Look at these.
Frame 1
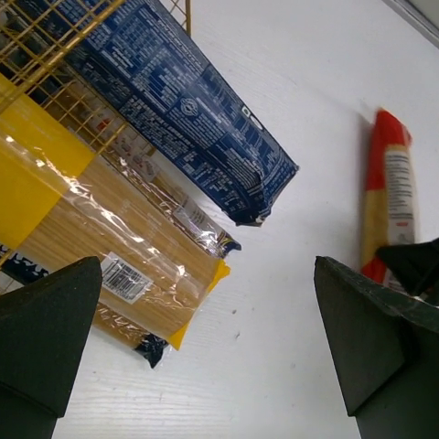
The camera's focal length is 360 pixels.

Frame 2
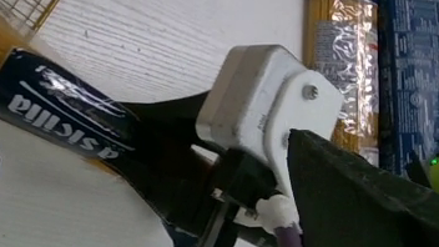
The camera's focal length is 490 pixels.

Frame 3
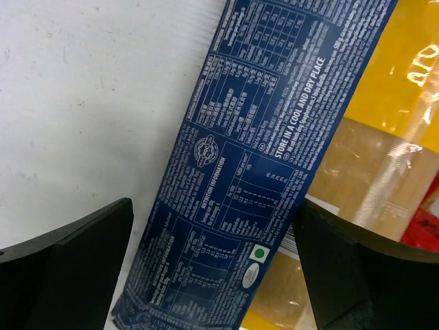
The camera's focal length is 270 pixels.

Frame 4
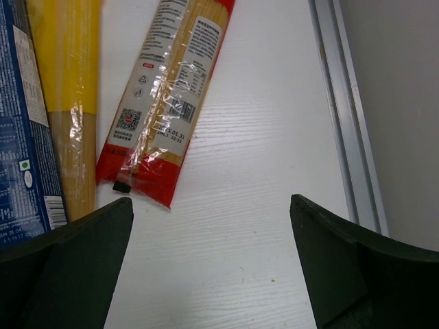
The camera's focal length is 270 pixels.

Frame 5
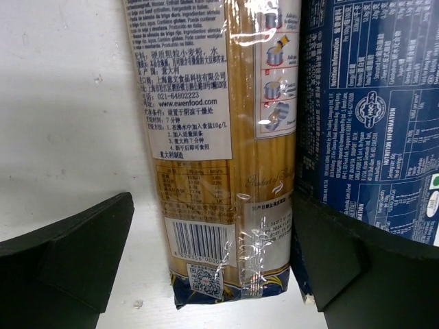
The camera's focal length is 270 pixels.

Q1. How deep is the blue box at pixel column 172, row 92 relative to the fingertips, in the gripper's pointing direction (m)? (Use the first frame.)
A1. about 0.142 metres

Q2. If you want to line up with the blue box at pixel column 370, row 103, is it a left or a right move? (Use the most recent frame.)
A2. right

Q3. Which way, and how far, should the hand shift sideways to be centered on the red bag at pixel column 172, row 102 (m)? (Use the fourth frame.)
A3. left: 0.045 metres

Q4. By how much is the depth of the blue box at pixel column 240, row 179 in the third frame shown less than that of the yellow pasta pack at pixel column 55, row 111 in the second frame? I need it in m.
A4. 0.152 metres

